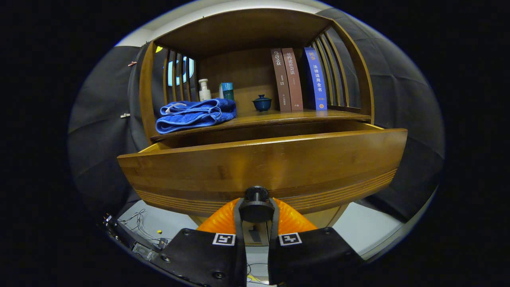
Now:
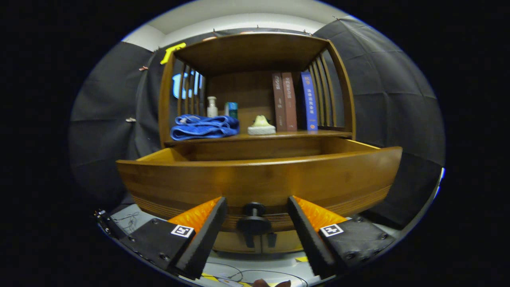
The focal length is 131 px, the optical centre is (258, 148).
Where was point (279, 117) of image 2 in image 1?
[282, 96]
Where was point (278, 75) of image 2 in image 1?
[278, 51]
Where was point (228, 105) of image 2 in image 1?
[222, 86]
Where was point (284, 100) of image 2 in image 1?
[287, 77]
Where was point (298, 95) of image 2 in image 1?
[302, 71]
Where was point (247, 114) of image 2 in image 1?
[244, 95]
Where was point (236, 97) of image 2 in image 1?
[231, 77]
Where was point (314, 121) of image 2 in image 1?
[323, 100]
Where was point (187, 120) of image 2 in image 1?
[173, 109]
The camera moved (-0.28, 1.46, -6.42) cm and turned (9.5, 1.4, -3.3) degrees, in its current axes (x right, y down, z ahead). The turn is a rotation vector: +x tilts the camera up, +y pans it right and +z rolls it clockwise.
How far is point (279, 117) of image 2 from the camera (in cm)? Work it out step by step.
Match in image 1: (282, 96)
Lens distortion: too large to triangulate
Depth by eye ~ 46.5 cm
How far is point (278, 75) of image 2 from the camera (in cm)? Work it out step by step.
Match in image 1: (278, 51)
Lens distortion: too large to triangulate
Depth by eye ~ 42.8 cm
